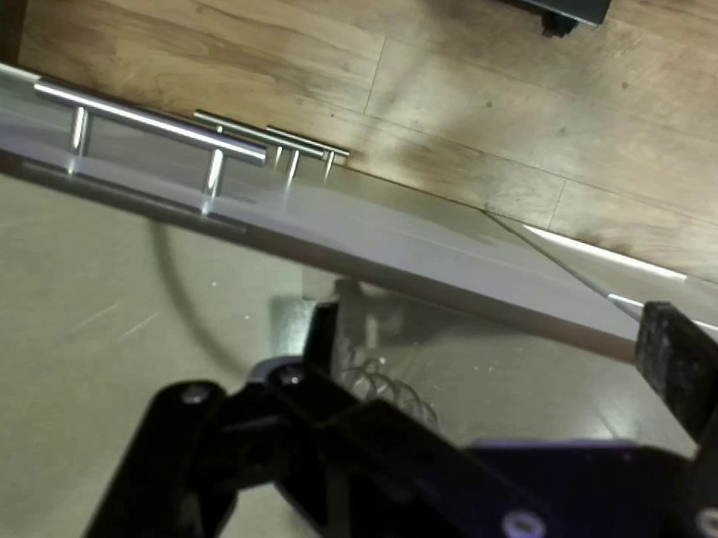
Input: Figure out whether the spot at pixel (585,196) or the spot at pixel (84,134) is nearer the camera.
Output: spot at pixel (84,134)
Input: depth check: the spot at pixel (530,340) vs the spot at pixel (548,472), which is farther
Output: spot at pixel (530,340)
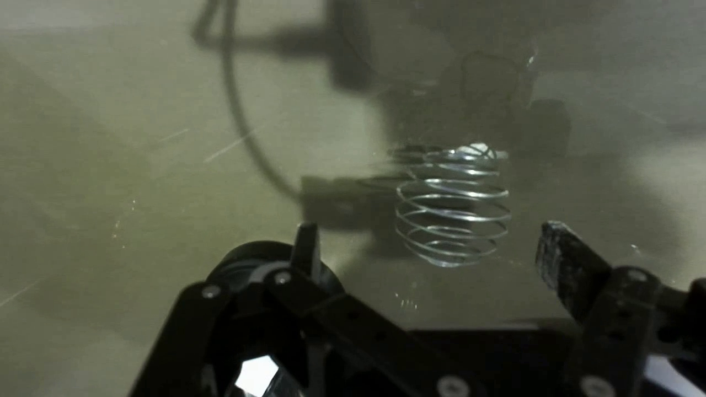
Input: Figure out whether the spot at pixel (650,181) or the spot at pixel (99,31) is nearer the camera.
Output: spot at pixel (650,181)
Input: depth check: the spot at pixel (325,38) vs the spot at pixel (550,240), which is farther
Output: spot at pixel (325,38)
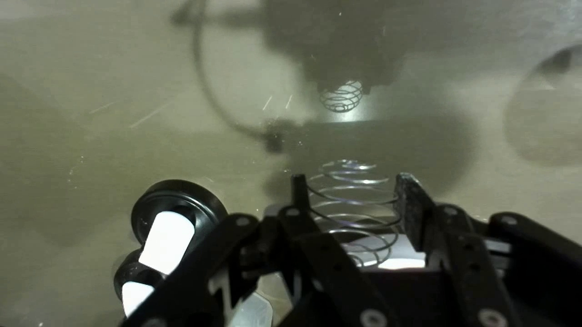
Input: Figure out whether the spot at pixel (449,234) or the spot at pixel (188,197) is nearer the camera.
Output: spot at pixel (449,234)
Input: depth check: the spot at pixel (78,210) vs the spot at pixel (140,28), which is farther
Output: spot at pixel (78,210)
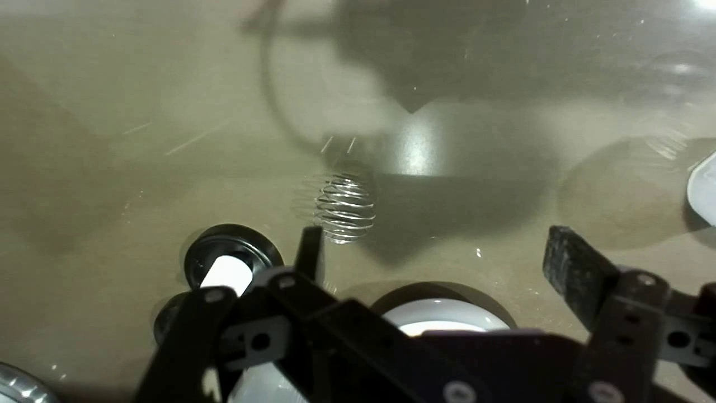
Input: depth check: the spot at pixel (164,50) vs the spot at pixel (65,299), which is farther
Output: spot at pixel (65,299)
